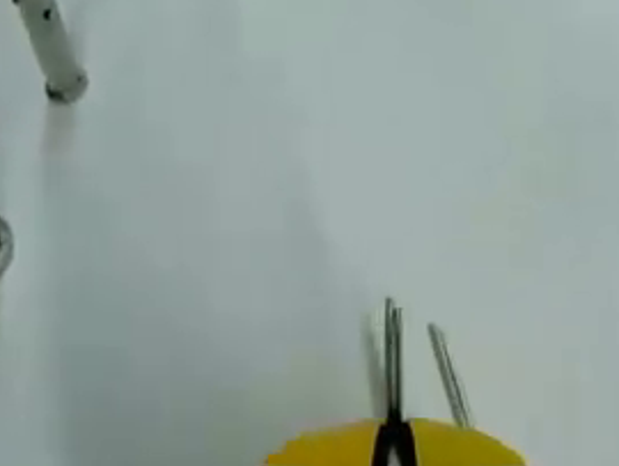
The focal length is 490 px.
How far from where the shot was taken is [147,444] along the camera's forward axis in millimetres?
127

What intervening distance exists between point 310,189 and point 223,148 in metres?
0.035

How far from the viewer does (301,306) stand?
0.149 metres

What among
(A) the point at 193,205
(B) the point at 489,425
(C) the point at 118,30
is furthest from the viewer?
(C) the point at 118,30

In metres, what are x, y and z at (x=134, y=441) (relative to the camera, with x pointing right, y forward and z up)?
(-0.053, 0.127, -0.061)

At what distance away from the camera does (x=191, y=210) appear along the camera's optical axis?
0.520ft

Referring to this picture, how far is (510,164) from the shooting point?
18.0 centimetres

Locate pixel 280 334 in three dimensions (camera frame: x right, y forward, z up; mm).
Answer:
(-9, 145, -30)

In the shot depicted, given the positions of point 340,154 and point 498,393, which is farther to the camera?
point 340,154

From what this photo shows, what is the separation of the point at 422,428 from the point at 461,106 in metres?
0.134

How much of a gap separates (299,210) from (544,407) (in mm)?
106

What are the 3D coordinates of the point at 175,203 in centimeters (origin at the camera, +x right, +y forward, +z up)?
(-4.5, 15.9, 1.0)

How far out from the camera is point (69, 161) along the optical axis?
161mm

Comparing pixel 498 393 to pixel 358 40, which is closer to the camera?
pixel 498 393

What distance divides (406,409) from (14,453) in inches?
4.90

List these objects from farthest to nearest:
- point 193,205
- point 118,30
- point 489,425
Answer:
point 118,30 → point 193,205 → point 489,425

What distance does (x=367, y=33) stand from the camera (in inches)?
7.93

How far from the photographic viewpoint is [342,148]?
175 mm

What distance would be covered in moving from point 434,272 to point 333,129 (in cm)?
6.4

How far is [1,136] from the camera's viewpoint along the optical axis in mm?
162

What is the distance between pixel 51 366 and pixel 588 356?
0.591 ft

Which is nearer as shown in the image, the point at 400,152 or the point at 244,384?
the point at 244,384

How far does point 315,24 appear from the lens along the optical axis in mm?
200
